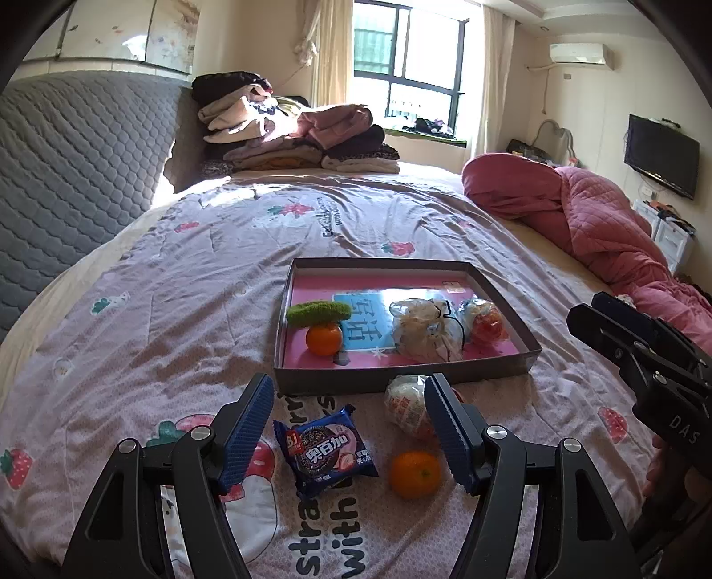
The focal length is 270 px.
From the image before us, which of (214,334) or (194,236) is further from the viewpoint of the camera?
(194,236)

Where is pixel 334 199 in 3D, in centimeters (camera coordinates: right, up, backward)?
(-4.9, 29.8, -73.6)

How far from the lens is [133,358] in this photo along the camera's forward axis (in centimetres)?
24.7

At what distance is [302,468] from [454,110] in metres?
4.037

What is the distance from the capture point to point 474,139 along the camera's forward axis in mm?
2389

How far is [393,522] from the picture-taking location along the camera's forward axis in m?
0.160

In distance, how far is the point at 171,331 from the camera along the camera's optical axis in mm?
290

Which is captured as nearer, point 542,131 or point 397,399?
point 397,399

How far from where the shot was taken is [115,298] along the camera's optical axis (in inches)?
12.44

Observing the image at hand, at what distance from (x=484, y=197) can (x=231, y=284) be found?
0.880 meters

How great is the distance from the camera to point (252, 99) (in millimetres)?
1030

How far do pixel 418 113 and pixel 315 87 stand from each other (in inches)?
61.73

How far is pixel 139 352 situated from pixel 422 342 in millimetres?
332

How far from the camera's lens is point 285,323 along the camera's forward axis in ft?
1.055

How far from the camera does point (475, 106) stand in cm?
225.8

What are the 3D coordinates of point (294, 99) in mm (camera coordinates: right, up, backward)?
(-552, 1984, -2064)

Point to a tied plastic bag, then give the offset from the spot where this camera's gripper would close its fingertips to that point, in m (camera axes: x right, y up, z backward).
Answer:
(425, 332), offset (0.081, 0.006, -0.160)

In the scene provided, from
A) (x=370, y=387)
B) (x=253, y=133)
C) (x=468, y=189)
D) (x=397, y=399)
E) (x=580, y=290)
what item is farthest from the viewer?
(x=253, y=133)
